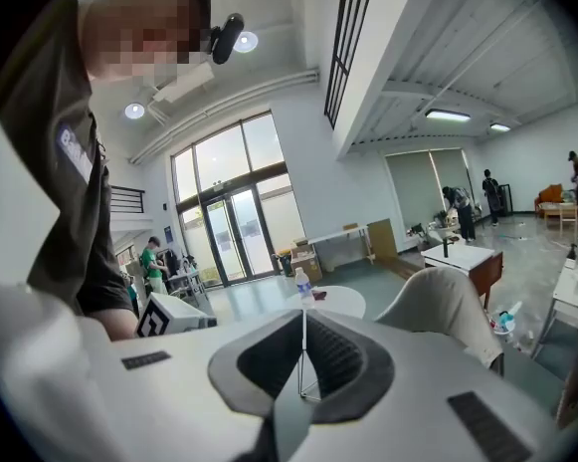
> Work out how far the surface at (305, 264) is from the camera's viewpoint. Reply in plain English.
The distance between the lens and the surface at (305, 264) is 2.65 metres.
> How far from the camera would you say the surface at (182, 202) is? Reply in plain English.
As far as I can tell, the surface at (182, 202) is 3.91 metres from the camera.
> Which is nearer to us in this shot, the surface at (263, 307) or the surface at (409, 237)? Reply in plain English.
In the depth comparison of the surface at (263, 307) and the surface at (409, 237), the closer one is the surface at (263, 307).
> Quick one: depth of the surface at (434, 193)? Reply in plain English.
The range from the camera to the surface at (434, 193) is 3.10 metres.
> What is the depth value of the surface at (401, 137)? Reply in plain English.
From the viewpoint of this photo, the surface at (401, 137) is 2.94 metres away.
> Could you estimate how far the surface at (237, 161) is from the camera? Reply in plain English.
The surface at (237, 161) appears at a camera distance of 3.72 metres.
